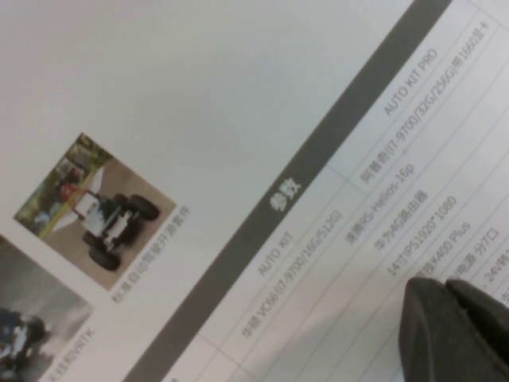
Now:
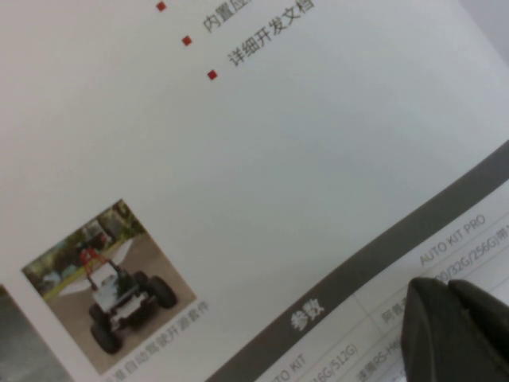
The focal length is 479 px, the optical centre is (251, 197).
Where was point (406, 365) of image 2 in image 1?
on the gripper
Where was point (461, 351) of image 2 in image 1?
on the gripper
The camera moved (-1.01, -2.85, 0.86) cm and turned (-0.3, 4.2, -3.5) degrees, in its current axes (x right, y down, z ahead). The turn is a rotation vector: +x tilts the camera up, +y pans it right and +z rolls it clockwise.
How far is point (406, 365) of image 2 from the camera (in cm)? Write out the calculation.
Match in image 1: it moves with the camera, so can't triangulate
Depth ≈ 11.1 cm
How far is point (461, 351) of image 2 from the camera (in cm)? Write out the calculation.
Match in image 1: it moves with the camera, so can't triangulate
Depth ≈ 8.0 cm
